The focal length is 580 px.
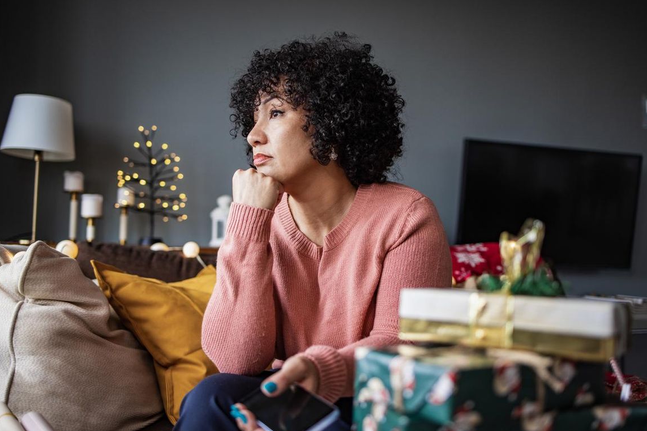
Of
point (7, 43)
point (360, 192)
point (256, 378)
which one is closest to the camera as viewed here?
point (256, 378)

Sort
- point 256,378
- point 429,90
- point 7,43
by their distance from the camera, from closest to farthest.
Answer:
point 256,378 < point 7,43 < point 429,90

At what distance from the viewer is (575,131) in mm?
3943

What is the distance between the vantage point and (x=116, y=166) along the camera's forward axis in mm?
3183

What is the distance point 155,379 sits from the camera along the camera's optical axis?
1380 mm

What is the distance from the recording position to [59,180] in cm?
312

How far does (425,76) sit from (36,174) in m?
2.33

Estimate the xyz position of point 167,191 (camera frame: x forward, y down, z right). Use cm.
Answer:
(327, -14, -88)

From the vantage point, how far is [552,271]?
2.41m

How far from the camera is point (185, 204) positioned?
130 inches

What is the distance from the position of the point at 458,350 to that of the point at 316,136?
77 centimetres

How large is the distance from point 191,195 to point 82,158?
608mm

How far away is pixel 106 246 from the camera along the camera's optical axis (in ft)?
5.56

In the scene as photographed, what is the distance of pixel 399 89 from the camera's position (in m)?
3.63

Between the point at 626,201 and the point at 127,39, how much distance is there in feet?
10.9

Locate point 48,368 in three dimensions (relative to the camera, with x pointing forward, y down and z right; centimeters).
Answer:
(110, 29, -52)

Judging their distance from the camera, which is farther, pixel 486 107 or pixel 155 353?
pixel 486 107

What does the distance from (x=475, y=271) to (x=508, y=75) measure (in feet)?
6.74

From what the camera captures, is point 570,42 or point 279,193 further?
point 570,42

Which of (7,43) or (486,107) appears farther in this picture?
(486,107)

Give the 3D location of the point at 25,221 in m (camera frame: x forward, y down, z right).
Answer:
(3.08, 0.03, -1.58)

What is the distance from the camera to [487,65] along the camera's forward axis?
12.4 feet

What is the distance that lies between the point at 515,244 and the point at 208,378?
0.60m
